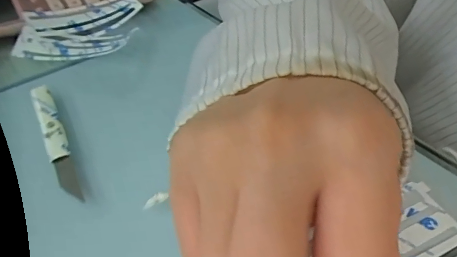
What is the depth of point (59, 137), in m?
0.23
